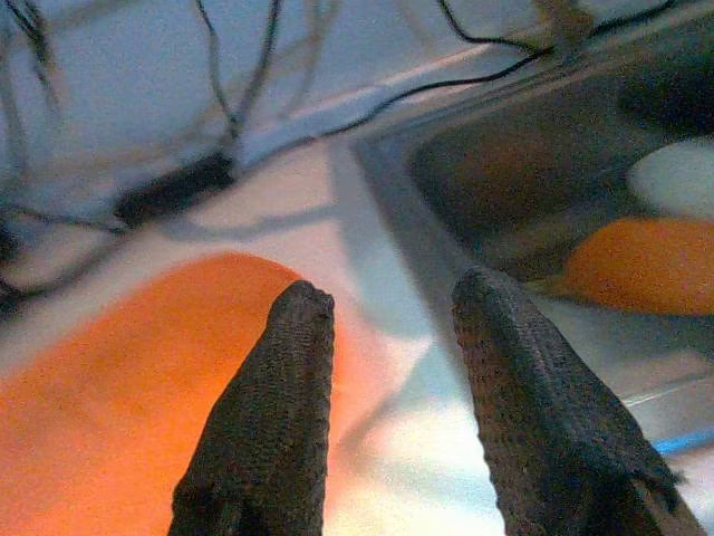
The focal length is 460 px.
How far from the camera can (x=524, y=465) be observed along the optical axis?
65 mm

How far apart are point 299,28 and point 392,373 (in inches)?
16.15

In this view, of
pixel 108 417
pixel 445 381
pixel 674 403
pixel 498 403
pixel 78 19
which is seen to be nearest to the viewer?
pixel 498 403

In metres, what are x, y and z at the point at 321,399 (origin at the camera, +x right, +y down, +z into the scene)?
(-0.007, 0.021, 0.074)

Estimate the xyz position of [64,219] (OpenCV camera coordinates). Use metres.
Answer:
(-0.348, -0.061, 0.518)

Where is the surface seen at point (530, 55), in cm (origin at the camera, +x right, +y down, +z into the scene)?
(19.3, -24.9, 51.3)

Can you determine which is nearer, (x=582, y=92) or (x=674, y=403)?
(x=674, y=403)

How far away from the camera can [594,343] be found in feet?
0.595

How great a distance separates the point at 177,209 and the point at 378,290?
32.1cm

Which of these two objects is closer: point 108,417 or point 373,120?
point 108,417

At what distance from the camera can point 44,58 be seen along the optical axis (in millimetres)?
443

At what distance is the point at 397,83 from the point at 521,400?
51.6 cm

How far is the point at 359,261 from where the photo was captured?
29.5 cm

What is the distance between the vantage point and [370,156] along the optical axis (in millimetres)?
441

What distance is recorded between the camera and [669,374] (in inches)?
6.35

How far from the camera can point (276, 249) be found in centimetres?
34.8

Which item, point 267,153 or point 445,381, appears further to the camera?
point 267,153

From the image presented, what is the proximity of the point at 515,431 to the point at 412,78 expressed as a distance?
519 millimetres

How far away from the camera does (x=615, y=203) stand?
49.6 centimetres

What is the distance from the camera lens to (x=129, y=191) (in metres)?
0.505

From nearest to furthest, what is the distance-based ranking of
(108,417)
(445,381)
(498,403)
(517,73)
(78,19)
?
1. (498,403)
2. (445,381)
3. (108,417)
4. (78,19)
5. (517,73)

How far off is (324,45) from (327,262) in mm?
301

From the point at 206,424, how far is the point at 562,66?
1.755 feet
